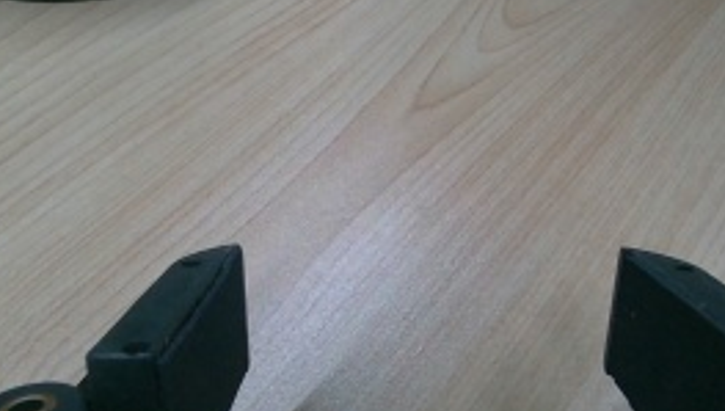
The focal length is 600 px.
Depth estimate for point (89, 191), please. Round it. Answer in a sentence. The camera is 15 cm from point (89, 191).
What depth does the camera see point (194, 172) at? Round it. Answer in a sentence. I'd say 15 cm.
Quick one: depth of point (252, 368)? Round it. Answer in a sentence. Point (252, 368) sits about 12 cm away.
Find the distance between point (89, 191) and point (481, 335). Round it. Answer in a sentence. It's about 10 cm.
